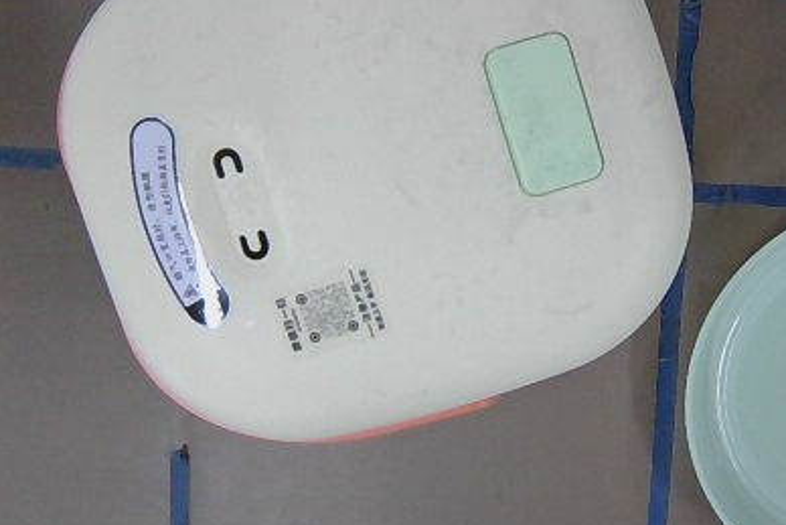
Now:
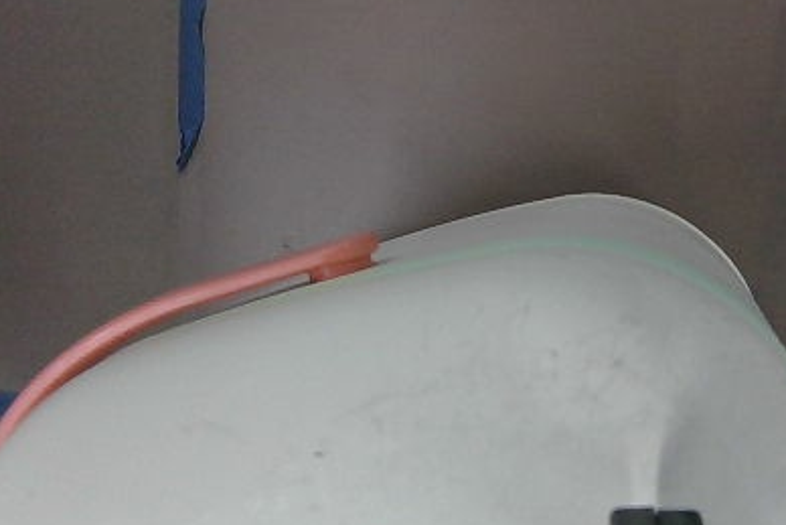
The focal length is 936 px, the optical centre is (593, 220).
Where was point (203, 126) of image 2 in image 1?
out of view
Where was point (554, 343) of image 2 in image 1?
out of view
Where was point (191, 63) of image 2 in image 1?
out of view
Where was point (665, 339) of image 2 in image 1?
out of view
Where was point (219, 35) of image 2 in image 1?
out of view
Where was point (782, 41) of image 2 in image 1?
out of view
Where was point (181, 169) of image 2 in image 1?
out of view
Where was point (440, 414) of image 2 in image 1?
out of view
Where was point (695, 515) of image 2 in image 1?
on the gripper
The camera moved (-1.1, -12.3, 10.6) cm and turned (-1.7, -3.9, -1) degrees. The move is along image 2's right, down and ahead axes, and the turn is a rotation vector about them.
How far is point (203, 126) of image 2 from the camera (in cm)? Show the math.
In image 1: out of view, so can't triangulate
Depth ≈ 35.2 cm
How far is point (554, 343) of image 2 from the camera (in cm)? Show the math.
In image 1: out of view, so can't triangulate
Depth ≈ 16.5 cm
